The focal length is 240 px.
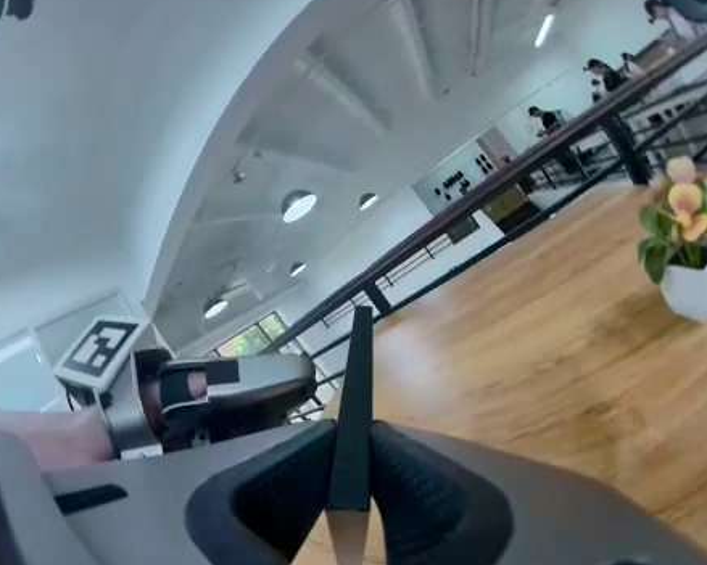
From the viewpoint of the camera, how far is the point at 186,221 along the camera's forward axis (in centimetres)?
163.7

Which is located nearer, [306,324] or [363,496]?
[363,496]

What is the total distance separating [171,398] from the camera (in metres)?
0.122

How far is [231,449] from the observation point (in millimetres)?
69

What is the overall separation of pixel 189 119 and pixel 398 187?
5268 mm

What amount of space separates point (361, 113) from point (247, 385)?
4.982 metres

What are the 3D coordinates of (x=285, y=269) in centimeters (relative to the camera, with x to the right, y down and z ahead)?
(-181.2, -36.0, 642.1)

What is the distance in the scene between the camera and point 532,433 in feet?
0.614

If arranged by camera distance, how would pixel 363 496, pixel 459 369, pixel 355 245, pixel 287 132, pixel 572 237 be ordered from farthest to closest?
pixel 355 245 → pixel 287 132 → pixel 572 237 → pixel 459 369 → pixel 363 496

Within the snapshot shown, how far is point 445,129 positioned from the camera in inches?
193.40

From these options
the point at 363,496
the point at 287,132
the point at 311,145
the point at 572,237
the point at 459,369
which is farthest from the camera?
the point at 311,145

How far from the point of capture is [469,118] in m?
4.669

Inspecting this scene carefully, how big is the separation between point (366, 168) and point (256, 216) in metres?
2.799

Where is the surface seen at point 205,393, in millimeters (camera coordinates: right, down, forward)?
(-94, 69, 130)

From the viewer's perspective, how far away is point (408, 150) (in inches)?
210.20

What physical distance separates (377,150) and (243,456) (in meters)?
6.339

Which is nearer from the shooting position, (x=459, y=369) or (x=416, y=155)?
(x=459, y=369)

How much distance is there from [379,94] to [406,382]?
16.095 ft

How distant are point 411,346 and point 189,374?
528 millimetres

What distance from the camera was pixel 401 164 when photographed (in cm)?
550.6

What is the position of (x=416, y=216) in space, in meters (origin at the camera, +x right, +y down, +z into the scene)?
(1.561, -1.662, 5.941)

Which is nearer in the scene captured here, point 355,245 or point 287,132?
point 287,132

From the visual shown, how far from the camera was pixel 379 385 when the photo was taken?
1.677 ft
